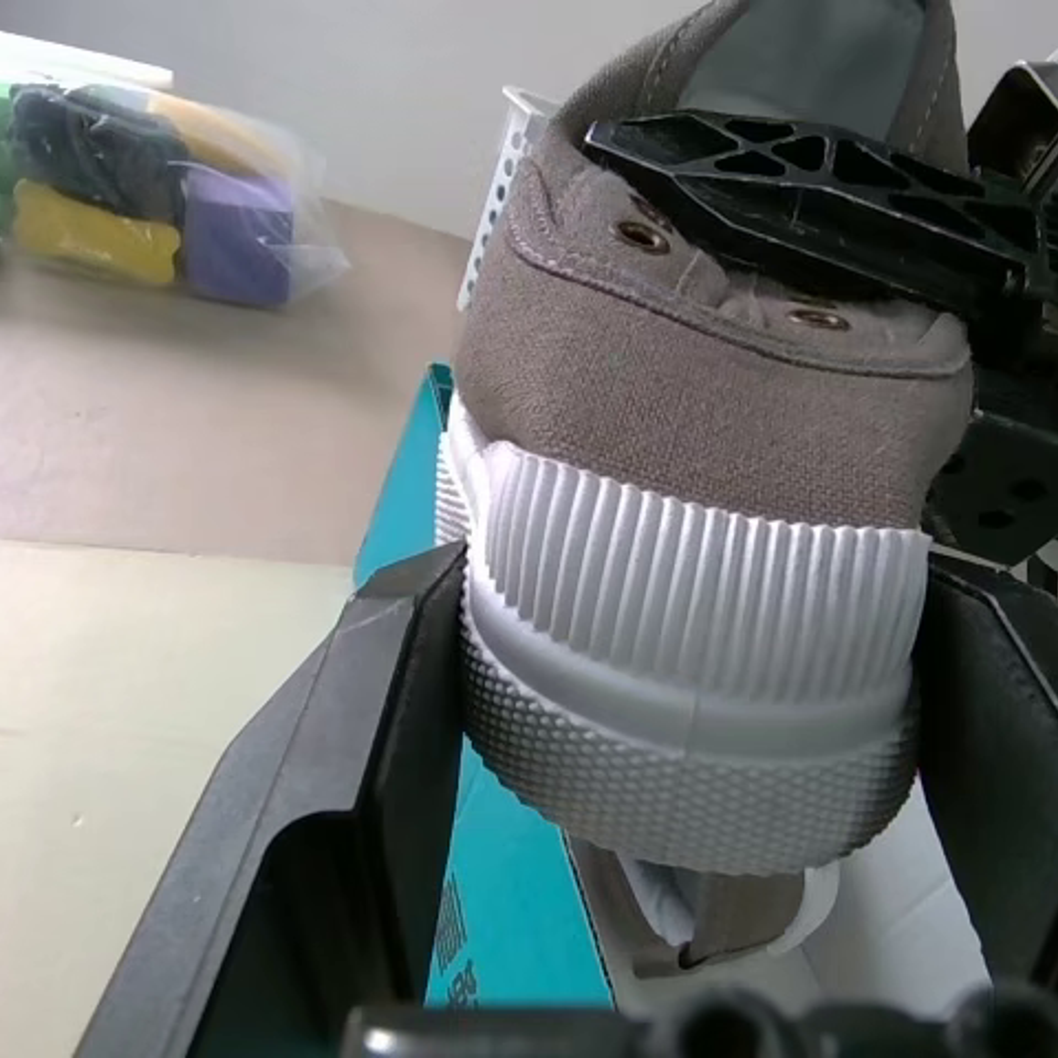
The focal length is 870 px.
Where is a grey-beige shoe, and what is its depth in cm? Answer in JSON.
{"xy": [693, 452], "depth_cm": 8.2}
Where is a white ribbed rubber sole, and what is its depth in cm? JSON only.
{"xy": [688, 671], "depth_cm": 7.4}
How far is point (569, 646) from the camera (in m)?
0.076
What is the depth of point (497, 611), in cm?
7.9
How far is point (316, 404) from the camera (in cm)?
41.3
